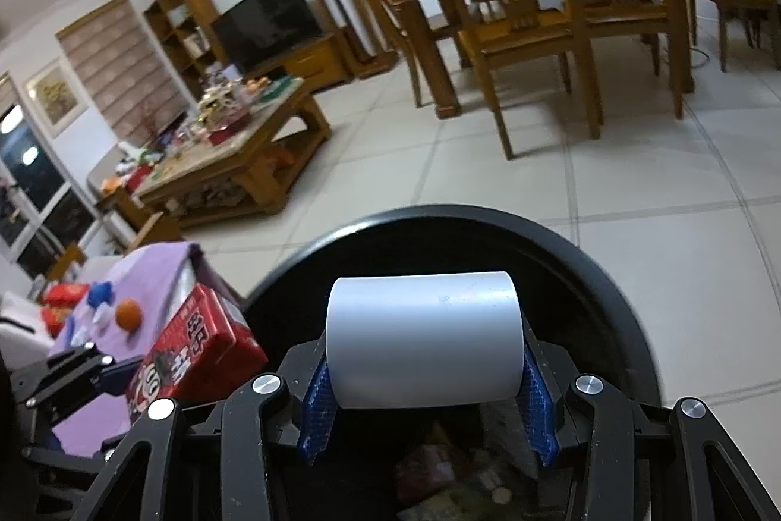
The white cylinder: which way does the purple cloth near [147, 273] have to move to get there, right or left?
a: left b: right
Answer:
b
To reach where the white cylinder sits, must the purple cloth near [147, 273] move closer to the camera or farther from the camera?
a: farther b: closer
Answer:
b
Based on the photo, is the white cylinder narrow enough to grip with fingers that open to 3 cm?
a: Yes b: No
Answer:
b
